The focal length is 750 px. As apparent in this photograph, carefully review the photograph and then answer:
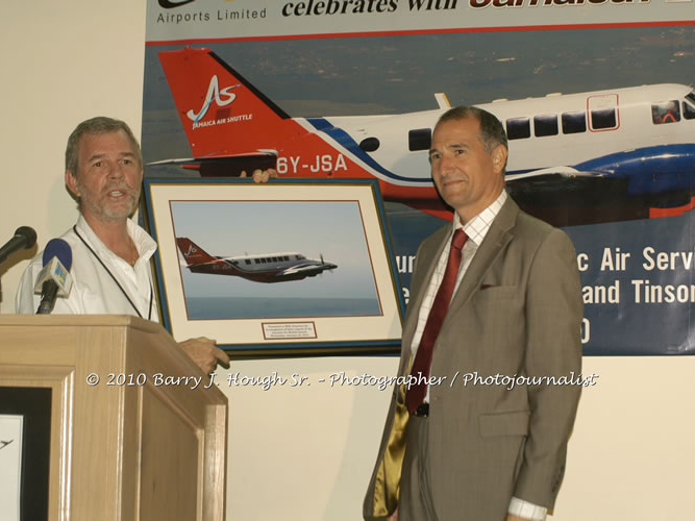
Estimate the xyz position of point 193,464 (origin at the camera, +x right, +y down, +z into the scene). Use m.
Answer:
(-0.47, 0.62, 2.26)

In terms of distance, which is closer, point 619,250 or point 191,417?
point 191,417

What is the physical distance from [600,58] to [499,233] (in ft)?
4.42

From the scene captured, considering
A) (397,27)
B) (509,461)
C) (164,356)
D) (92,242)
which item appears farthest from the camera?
(397,27)

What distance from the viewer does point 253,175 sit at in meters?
3.35

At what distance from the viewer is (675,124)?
3.34 metres

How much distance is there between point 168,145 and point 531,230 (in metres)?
1.95

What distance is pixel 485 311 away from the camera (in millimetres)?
2503

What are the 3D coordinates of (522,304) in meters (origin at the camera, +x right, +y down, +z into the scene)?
(0.58, 0.15, 2.48)

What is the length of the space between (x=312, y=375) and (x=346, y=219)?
0.80 m

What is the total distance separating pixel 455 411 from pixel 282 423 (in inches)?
51.8

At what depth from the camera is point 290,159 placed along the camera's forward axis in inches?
143

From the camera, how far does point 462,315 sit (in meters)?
2.55

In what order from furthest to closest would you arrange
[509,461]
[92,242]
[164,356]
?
[92,242] > [509,461] > [164,356]

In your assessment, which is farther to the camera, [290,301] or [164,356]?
[290,301]

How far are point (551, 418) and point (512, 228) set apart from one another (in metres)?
0.68

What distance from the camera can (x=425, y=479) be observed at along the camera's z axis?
252cm

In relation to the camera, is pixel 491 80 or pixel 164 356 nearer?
pixel 164 356

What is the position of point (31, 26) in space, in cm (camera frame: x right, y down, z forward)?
(-167, -123, 393)

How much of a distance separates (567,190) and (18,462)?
8.43 ft

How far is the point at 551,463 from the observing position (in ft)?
7.56

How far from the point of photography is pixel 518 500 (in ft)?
7.64

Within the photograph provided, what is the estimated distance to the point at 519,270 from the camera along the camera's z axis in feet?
8.26
